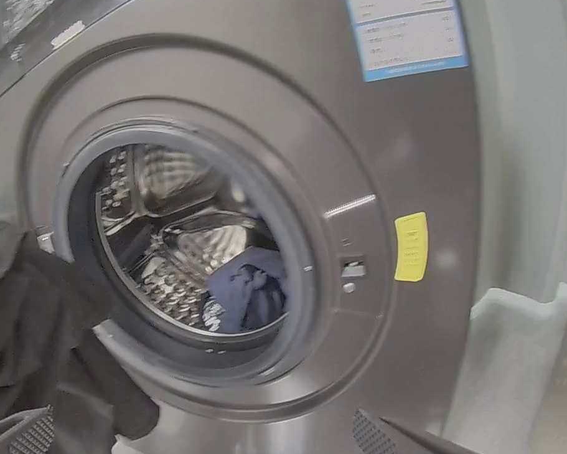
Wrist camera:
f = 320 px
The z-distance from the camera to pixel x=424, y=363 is 288 mm.
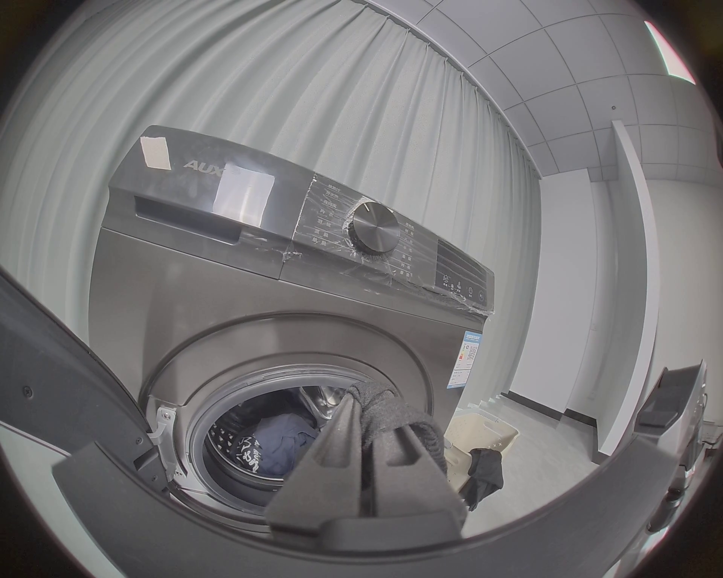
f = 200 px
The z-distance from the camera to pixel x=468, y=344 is 325 mm.
